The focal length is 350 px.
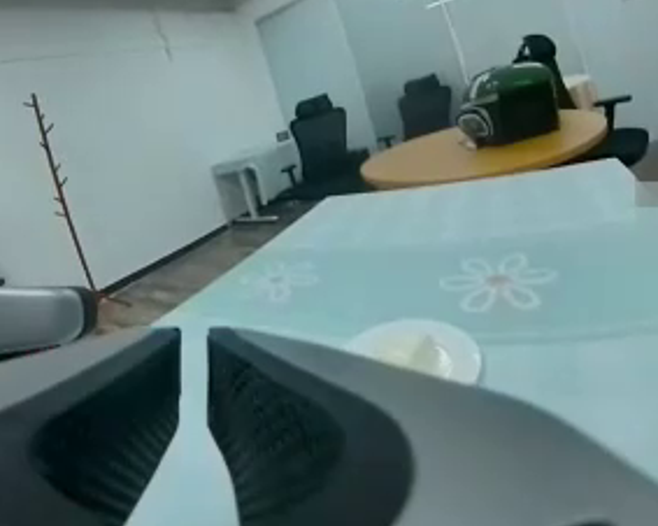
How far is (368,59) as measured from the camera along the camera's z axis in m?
3.36

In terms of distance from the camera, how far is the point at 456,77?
314.3cm

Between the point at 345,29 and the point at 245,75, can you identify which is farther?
the point at 245,75

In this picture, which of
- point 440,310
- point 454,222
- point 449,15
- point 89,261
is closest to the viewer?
point 440,310

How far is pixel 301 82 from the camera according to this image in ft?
12.47

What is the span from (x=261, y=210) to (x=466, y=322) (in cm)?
343.6

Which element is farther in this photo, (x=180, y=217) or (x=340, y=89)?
(x=340, y=89)

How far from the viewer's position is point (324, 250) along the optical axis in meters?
0.76

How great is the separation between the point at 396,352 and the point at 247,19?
14.595ft

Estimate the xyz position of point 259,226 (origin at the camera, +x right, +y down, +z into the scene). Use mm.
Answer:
(-677, -345, 3501)

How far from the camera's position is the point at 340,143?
9.645 ft

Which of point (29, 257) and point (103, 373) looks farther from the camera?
point (29, 257)

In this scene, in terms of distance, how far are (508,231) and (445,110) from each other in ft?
8.97

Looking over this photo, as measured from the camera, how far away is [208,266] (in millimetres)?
2800

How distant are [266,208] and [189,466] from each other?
11.524 feet

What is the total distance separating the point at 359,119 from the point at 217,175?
1677 millimetres

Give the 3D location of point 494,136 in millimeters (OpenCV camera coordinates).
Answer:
(602, -403, 1228)

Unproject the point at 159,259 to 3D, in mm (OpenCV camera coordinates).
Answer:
(-1464, 26, 2897)

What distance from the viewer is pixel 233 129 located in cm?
355.6

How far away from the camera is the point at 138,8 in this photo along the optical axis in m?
2.40

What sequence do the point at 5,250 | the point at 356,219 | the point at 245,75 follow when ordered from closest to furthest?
the point at 356,219 < the point at 5,250 < the point at 245,75

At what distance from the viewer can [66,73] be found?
191.7 cm

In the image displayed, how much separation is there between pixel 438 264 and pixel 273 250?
0.37m
